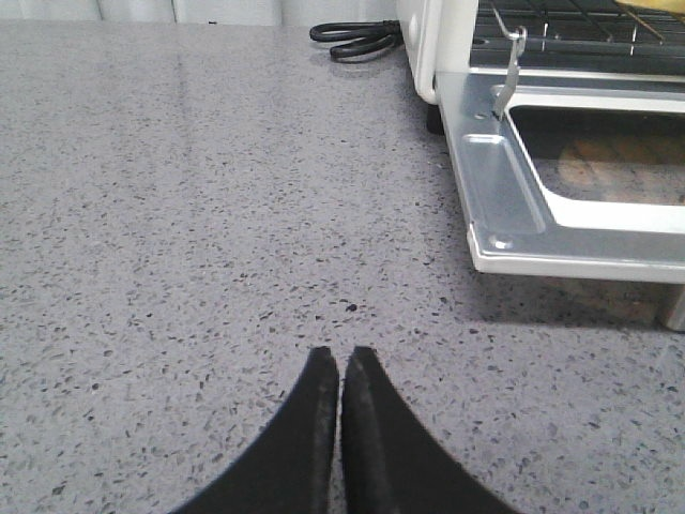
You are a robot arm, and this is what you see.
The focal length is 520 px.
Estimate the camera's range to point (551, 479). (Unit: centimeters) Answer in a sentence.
The distance between the lens and point (551, 479) is 14.2 centimeters.

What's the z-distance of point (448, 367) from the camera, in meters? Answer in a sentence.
Relative to the camera, point (448, 367) sits at a depth of 0.172 meters.

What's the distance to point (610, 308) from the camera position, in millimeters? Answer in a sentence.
The z-distance from the camera to point (610, 308) is 198 millimeters.

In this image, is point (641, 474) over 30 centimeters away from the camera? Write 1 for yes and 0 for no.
0

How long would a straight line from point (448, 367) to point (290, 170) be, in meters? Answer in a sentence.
The segment joining point (448, 367) and point (290, 170) has a length of 0.150 meters.

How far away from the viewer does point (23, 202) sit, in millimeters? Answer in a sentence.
Point (23, 202) has a depth from the camera of 251 millimeters.

